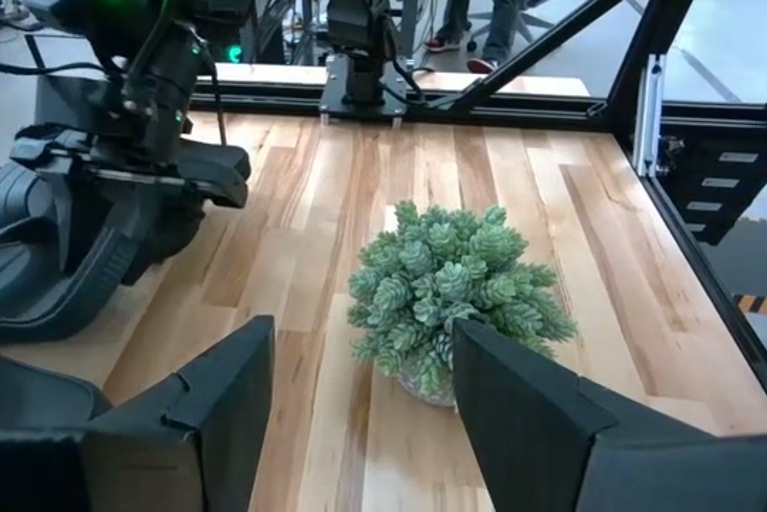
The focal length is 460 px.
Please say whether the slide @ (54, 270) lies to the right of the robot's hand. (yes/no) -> no
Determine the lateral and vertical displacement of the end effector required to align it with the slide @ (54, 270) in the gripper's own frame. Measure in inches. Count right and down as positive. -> [-9.4, 3.3]
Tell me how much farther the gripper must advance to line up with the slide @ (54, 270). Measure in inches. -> 10.2
